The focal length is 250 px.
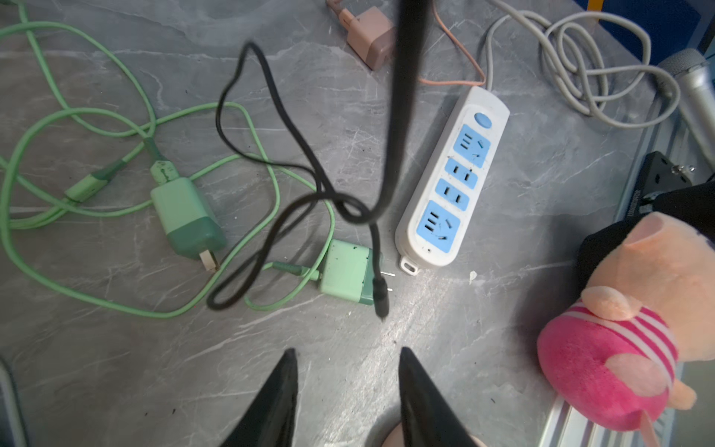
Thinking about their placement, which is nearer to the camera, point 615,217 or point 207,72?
point 207,72

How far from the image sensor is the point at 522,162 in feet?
0.972

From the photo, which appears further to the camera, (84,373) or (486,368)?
(486,368)

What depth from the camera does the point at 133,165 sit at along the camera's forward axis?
0.203 m

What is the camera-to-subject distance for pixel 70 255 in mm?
180

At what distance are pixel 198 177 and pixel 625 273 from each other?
0.371 metres

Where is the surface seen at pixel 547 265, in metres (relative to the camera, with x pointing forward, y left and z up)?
(0.270, -0.213, -0.047)

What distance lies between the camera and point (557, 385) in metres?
0.211

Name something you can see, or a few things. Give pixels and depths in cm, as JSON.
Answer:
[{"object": "pale-pink plug", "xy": [371, 37], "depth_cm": 25.5}, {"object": "mint-green plug", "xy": [346, 270], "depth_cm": 19.5}]

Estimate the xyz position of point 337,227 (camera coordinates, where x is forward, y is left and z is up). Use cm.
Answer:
(22.9, 1.1, -0.8)

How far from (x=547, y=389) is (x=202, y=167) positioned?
1.212ft

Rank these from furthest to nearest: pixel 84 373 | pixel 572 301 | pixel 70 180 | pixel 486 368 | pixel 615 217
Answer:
pixel 615 217 → pixel 572 301 → pixel 486 368 → pixel 70 180 → pixel 84 373

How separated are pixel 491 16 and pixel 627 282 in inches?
13.44

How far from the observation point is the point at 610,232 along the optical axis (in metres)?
0.244

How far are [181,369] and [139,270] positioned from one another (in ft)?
0.247

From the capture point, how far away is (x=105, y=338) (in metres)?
0.174

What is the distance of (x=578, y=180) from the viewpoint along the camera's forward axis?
30.9cm

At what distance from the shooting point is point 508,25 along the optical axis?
34.8 cm
